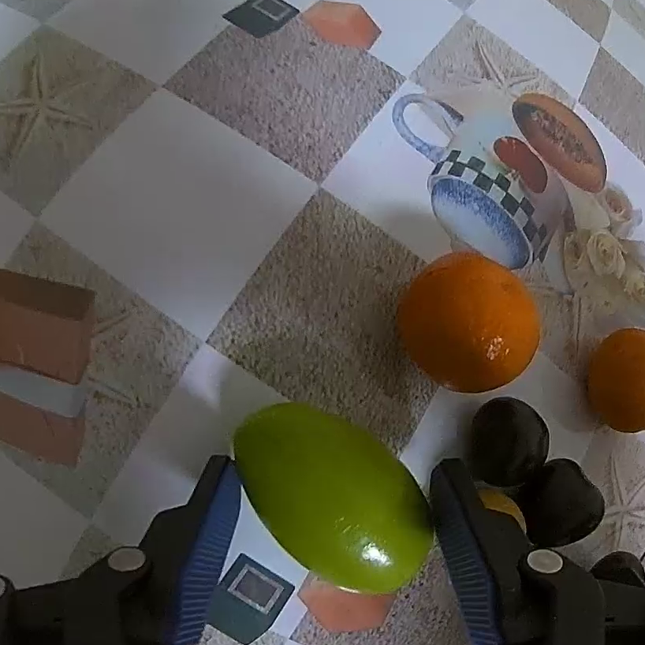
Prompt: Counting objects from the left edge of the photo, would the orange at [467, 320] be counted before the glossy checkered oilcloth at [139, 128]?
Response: No.

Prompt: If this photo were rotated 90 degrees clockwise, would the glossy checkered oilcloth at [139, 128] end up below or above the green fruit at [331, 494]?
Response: Above.

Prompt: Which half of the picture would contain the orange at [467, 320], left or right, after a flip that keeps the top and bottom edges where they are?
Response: Left.

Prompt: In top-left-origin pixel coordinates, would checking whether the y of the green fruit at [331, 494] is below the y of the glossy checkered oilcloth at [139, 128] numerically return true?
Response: No.

